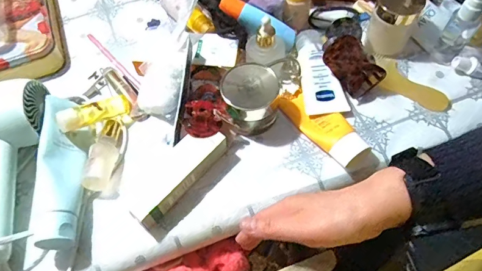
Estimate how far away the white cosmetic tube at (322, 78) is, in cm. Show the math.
Edge pixels: (300, 32), (333, 113)
True size ~ 10.9 cm
Size in the image = sqrt((333 - 300)**2 + (113 - 32)**2) = 87 px
Focal length ~ 380 px
Distance from the camera = focal length * true size / size in the image = 380 * 10.9 / 87 = 47.6 cm
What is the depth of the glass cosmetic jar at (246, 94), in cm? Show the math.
Edge pixels: (249, 62), (249, 135)
True size ~ 8.5 cm
Size in the image = 135 - 62 = 73 px
Distance from the camera = focal length * true size / size in the image = 380 * 8.5 / 73 = 44.2 cm
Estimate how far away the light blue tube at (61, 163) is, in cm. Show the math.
Edge pixels: (66, 99), (52, 249)
True size ~ 16.5 cm
Size in the image = sqrt((66 - 52)**2 + (249 - 99)**2) = 151 px
Distance from the camera = focal length * true size / size in the image = 380 * 16.5 / 151 = 41.5 cm
